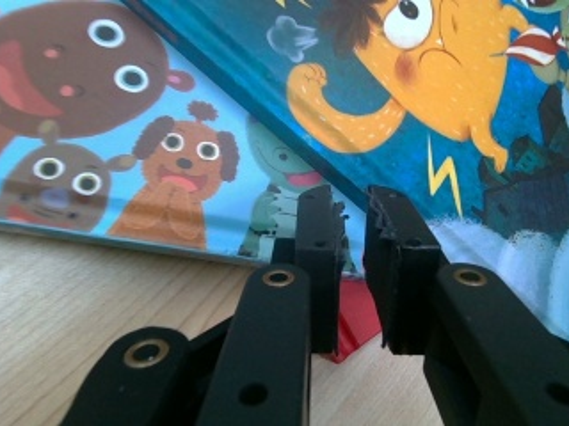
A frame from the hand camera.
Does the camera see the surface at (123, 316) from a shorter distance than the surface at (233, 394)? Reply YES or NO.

NO

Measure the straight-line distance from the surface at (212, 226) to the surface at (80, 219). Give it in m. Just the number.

0.032

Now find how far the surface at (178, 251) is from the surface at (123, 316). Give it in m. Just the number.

0.029

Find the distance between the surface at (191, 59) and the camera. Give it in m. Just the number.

0.121

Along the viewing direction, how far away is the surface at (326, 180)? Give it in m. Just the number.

0.109

